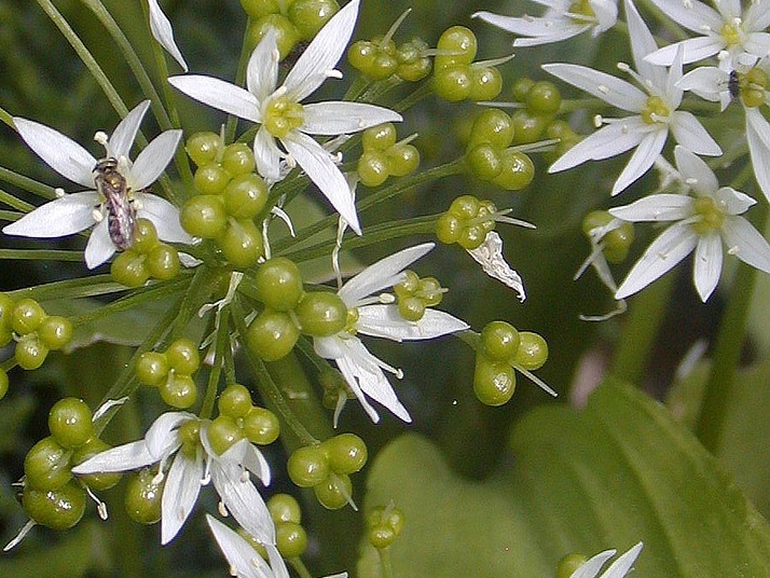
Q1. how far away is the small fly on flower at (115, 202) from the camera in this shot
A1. 13.6 centimeters

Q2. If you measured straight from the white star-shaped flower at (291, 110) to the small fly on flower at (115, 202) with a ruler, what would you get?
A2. 1.6 centimeters

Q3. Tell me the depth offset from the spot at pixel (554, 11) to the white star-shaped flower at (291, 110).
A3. -2.4 centimeters

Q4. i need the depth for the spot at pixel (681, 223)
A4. 15.6 centimeters

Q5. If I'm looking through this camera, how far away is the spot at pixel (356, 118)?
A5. 14.1 centimeters

